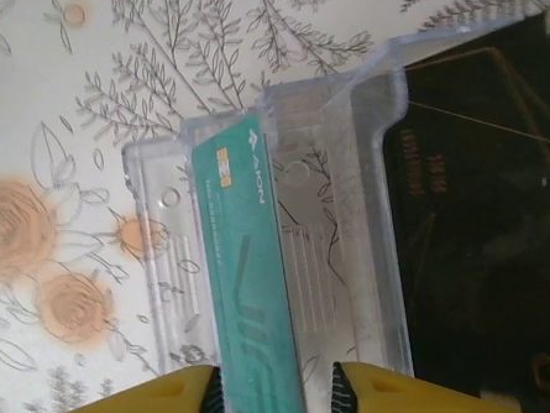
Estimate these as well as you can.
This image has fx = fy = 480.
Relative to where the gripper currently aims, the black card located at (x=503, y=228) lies 4.2 cm to the right and 3.0 cm up.
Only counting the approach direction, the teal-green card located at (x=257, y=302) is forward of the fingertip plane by 3.6 cm.
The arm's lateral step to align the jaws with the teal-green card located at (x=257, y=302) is 0.5 cm to the left.
